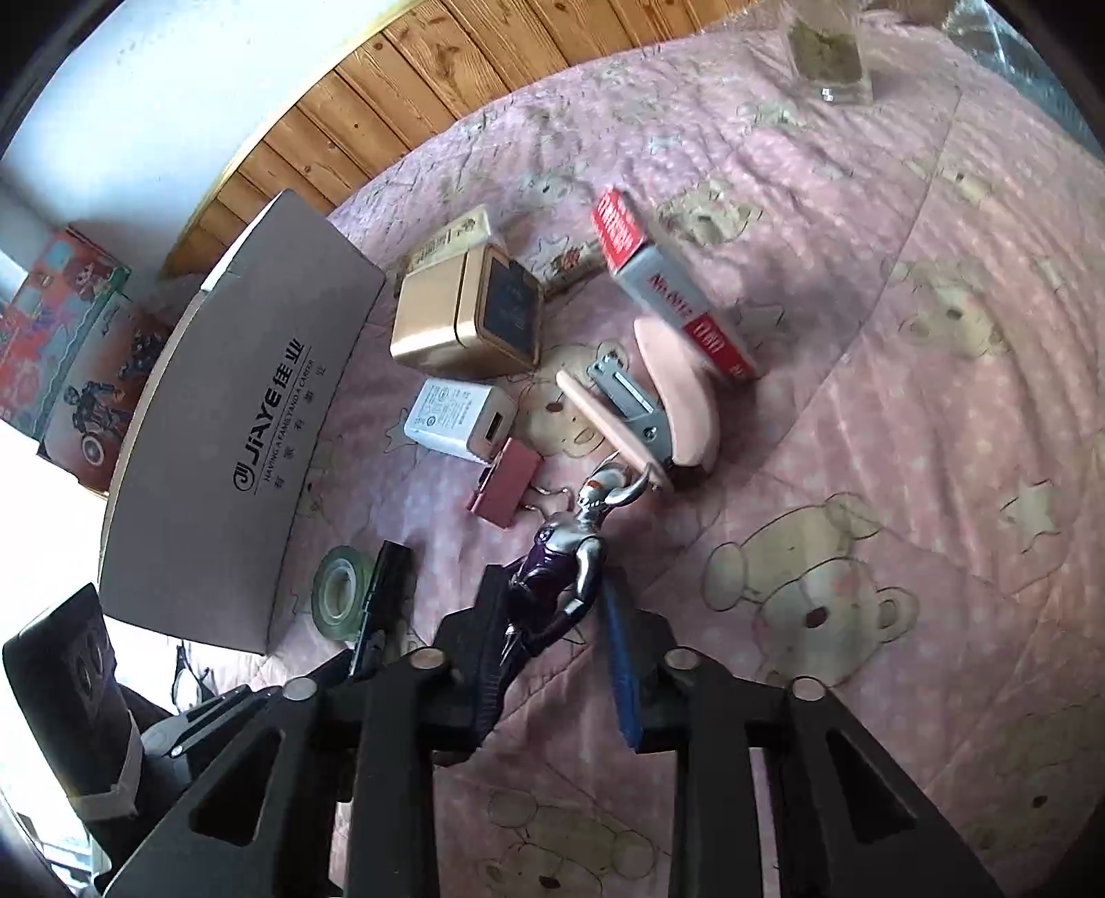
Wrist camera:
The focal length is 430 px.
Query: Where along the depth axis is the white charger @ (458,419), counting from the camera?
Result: 17.2 cm
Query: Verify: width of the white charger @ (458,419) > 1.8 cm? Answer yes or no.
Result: Yes
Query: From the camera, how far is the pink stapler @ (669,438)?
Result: 12.7 cm
